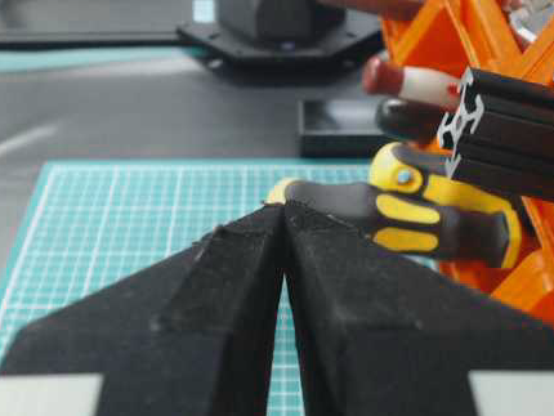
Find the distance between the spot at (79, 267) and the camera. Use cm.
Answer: The spot at (79, 267) appears at a camera distance of 52.8 centimeters.
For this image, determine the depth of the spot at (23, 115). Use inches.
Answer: Along the camera's viewing axis, the spot at (23, 115) is 25.9 inches out.
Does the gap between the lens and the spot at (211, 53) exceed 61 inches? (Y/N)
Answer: N
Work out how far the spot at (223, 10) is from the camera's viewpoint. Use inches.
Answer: The spot at (223, 10) is at a depth of 26.9 inches.
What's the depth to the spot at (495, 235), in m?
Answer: The camera is separated from the spot at (495, 235) by 0.324 meters.
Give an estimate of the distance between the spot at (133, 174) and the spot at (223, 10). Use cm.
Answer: The segment joining the spot at (133, 174) and the spot at (223, 10) has a length of 17.2 centimeters.
